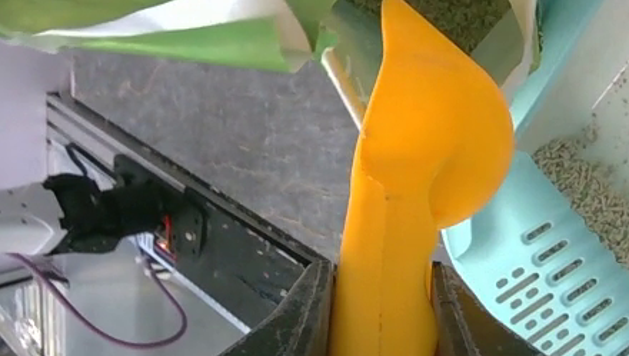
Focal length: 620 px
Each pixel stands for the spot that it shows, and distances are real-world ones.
Q: Tell me the distance between the spot at pixel x=529, y=172 and the spot at pixel x=212, y=265.
A: 48.6 cm
Q: Check if the spot at pixel x=456, y=235 is closer to camera than the spot at pixel x=62, y=66.
A: yep
Q: How far off is the spot at pixel x=25, y=180 from the spot at pixel x=562, y=188?
A: 88.0 cm
